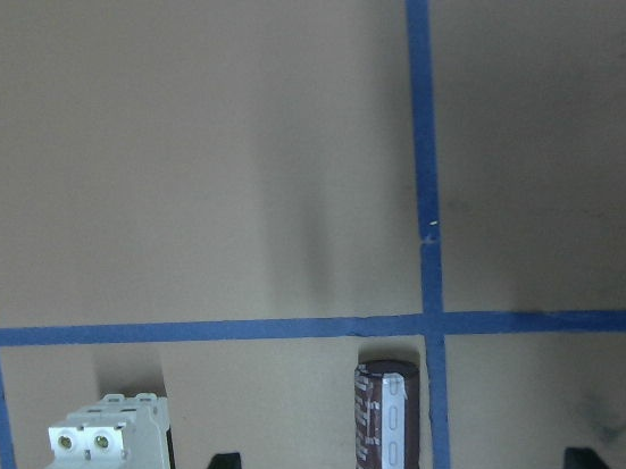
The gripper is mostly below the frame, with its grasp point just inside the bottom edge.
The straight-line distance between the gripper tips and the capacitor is 7.8 cm.
